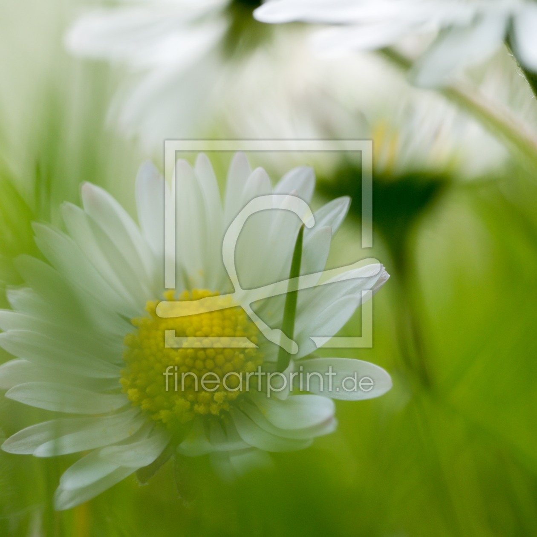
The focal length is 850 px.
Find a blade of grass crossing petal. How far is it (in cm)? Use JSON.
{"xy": [291, 301], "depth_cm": 4.3}
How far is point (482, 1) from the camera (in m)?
0.051
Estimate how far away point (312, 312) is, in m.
0.044
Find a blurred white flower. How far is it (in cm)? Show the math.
Location: (361, 111)
Endpoints: (228, 85), (503, 147)
Span in the image = √((503 - 228)² + (147 - 85)²) = 282 px
Actual span ≈ 2.2 cm
Depth = focal length × actual span / span in the image = 850 × 2.2 / 282 = 6.6 cm
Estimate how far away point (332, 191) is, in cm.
6.3
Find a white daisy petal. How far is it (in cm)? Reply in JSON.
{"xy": [212, 222], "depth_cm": 5.1}
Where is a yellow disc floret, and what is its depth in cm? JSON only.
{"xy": [189, 359], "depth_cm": 4.8}
